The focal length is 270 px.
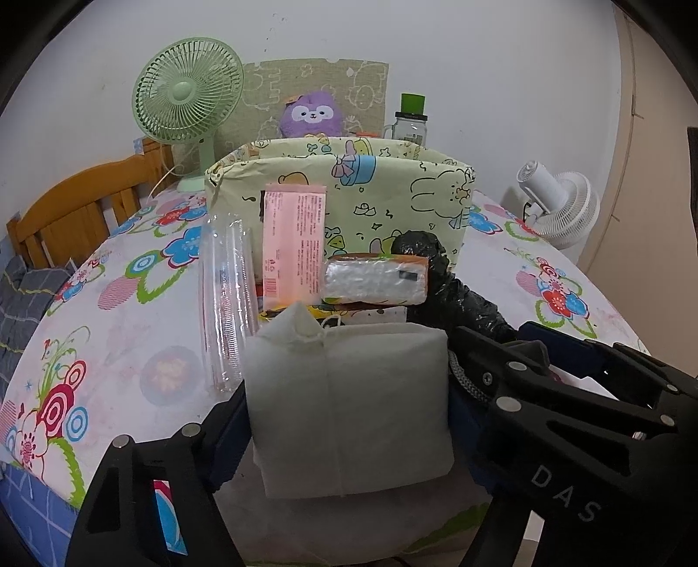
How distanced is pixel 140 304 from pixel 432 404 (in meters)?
0.245

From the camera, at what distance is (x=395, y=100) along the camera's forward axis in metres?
0.540

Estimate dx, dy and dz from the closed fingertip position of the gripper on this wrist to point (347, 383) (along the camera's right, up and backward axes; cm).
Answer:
(-0.1, 0.7, 3.8)

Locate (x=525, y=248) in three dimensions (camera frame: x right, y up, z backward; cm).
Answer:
(22.8, 7.4, -29.5)

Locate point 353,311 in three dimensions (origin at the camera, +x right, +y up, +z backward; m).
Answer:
(0.001, -0.003, -0.129)

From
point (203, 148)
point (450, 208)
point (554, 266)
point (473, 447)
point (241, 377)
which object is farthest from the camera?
point (203, 148)

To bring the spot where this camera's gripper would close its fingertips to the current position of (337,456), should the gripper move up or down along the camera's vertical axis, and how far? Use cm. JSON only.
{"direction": "down", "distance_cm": 2.3}

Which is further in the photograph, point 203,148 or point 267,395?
point 203,148

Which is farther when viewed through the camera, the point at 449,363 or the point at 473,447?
the point at 449,363

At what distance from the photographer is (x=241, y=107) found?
0.487 metres

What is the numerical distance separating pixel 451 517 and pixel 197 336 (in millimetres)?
192

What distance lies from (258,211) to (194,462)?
152 mm

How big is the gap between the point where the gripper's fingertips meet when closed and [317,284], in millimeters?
65

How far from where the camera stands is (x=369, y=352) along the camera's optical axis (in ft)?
0.315

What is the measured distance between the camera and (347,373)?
93 millimetres

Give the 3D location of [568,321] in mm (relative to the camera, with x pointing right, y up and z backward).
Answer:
(206, -16, -194)

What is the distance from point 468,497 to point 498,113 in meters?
0.906

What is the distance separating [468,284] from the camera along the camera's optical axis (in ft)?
0.740

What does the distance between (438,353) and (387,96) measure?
2.302ft

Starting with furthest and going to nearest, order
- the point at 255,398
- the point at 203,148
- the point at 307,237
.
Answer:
the point at 203,148 → the point at 307,237 → the point at 255,398

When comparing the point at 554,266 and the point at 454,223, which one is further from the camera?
the point at 554,266

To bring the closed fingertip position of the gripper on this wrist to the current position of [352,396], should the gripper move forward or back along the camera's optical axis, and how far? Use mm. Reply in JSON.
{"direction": "back", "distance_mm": 38}

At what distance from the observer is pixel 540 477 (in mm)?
40

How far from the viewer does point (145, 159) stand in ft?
1.511

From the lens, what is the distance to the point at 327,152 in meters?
0.274

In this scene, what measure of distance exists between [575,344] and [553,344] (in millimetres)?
15

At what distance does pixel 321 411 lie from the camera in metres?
0.091
